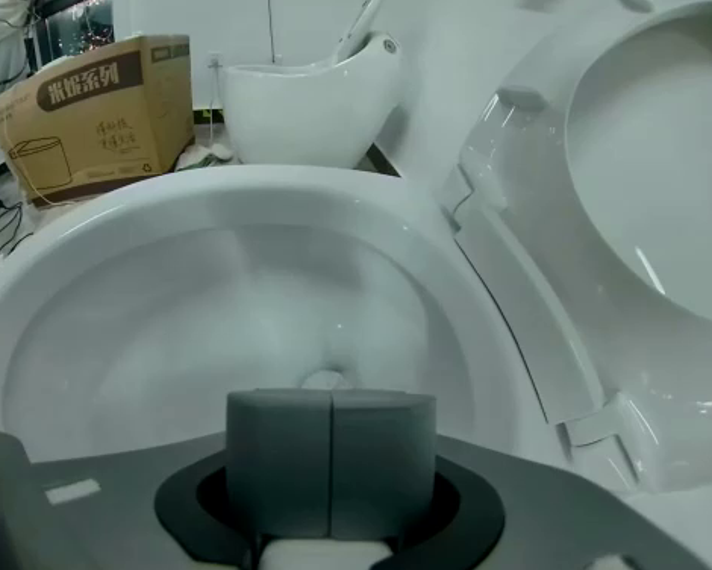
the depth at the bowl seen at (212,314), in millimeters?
208 millimeters.
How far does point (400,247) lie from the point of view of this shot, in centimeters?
22.2 centimeters.
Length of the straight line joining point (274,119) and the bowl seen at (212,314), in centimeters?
77.8 centimeters.
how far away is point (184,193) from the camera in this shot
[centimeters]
14.9 centimeters.
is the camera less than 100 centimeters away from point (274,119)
Yes.
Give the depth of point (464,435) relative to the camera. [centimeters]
15.3 centimeters.
